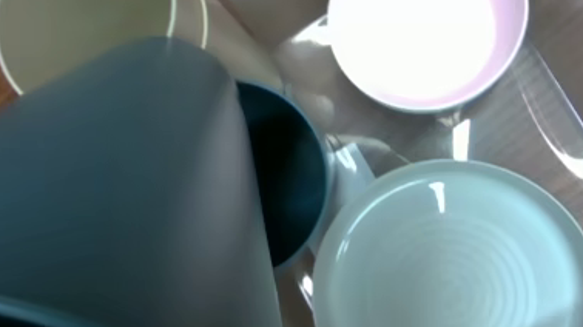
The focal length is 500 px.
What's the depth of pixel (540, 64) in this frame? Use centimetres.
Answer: 35.7 centimetres
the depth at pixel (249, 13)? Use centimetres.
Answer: 34.2 centimetres
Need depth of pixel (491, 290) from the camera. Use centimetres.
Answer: 34.2 centimetres
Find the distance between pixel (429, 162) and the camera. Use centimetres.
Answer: 33.4 centimetres
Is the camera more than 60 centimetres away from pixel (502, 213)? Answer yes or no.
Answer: no
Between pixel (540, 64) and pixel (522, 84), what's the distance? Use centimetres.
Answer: 1.9 centimetres
